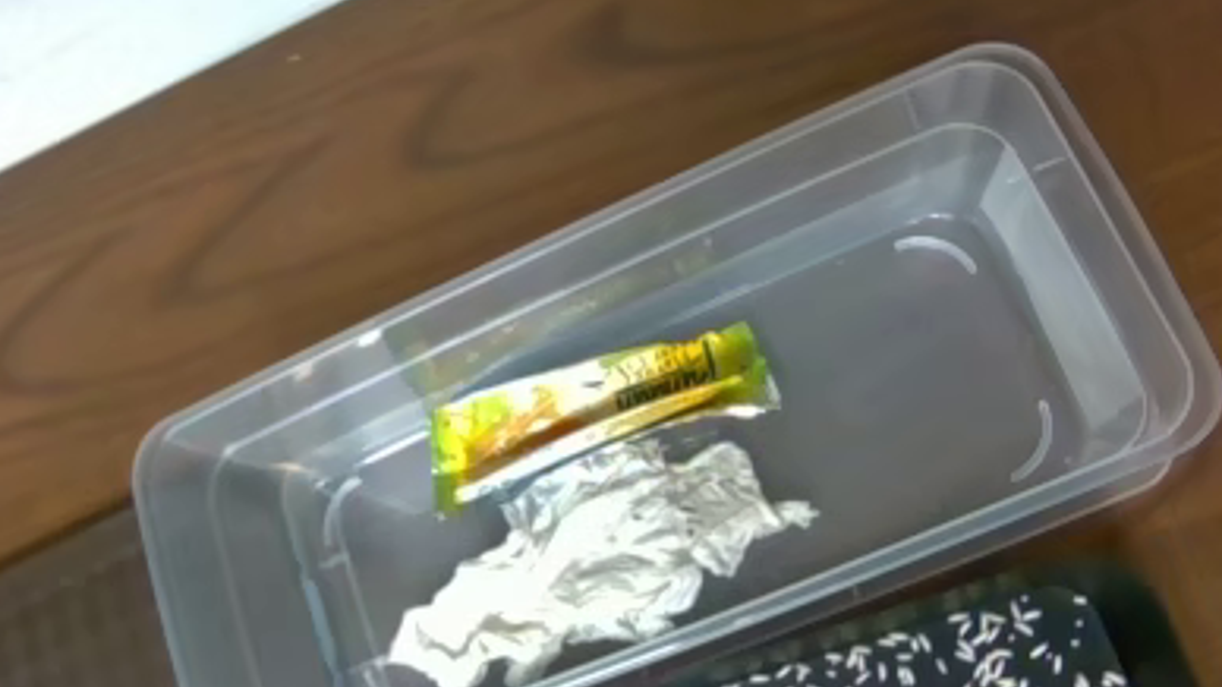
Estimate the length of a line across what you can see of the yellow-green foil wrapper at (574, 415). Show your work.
Actual size: about 13.0 cm
Opposite edges: (434, 462), (757, 356)
Apparent size = sqrt((757 - 434)^2 + (462 - 356)^2) = 340 px
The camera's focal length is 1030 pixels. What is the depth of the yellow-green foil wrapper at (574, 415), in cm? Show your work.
Distance = focal length * actual size / apparent size = 1030 * 13.0 / 340 = 39.4 cm
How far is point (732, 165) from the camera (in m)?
0.36
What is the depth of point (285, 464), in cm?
41.0
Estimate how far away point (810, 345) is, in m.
0.39
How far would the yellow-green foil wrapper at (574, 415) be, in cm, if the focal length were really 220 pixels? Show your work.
Distance = focal length * actual size / apparent size = 220 * 13.0 / 340 = 8.4 cm
